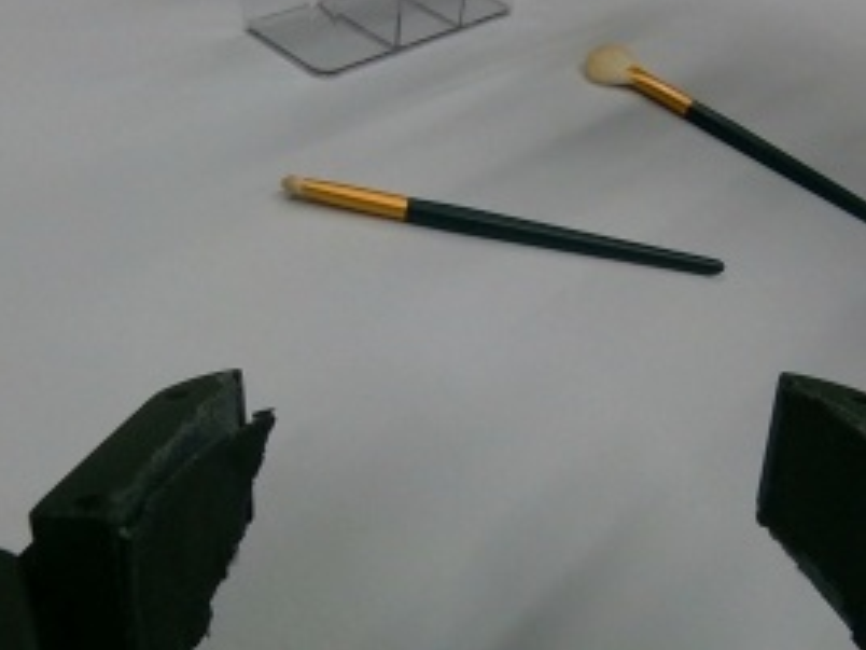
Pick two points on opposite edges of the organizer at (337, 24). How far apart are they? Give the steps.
Real size: about 10.0 cm
Edges: (250, 27), (466, 27)
Apparent size = 466 - 250 = 216 px
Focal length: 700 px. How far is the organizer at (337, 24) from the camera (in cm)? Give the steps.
Depth = focal length * real size / apparent size = 700 * 10.0 / 216 = 32.4 cm
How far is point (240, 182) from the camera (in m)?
0.246
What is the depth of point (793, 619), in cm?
16.6
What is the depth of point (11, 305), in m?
0.198
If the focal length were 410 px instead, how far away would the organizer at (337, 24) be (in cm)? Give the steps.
Depth = focal length * real size / apparent size = 410 * 10.0 / 216 = 19.0 cm
